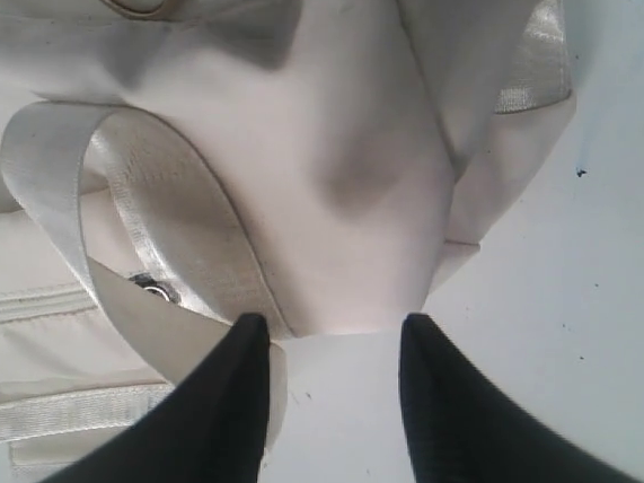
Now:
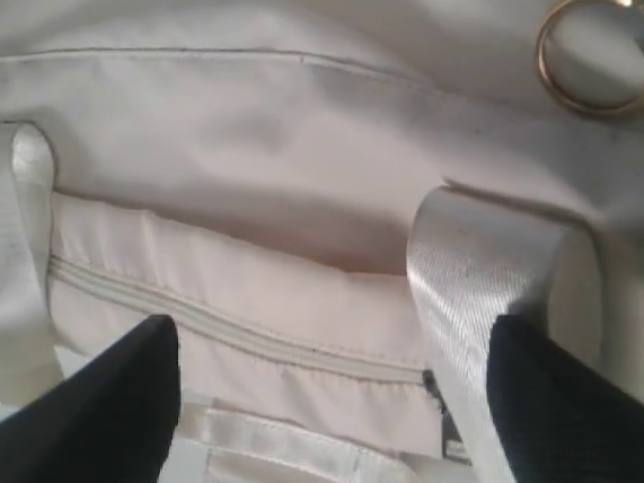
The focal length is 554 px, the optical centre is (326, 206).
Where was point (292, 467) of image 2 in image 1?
[93, 429]
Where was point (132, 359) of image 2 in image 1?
on the gripper
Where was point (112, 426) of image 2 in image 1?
on the gripper
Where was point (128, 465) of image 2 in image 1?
on the gripper
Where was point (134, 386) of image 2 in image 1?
on the gripper
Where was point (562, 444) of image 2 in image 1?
on the gripper
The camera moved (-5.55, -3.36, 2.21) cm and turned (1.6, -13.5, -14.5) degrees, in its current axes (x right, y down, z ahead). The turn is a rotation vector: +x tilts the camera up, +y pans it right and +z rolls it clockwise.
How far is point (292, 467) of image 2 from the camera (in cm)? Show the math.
In image 1: (93, 429)
Lens distortion: small
Without the rotation = (93, 429) rotated by (-1.6, 13.5, 14.5) degrees = (187, 384)
Parallax in x = 187 - 292 = -105 px
Pixels from centre = 187 - 326 = -139 px
Depth = (focal length * move right - pixels from centre * move ahead) / parallax = (554 * (-5.55) - (-139) * 2.21) / (-105) = (-3074.7 - (-307.19)) / (-105) = -2767.51 / (-105) = 26.4 cm
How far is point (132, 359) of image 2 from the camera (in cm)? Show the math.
In image 1: it moves with the camera, so can't triangulate
Depth ≈ 9.6 cm
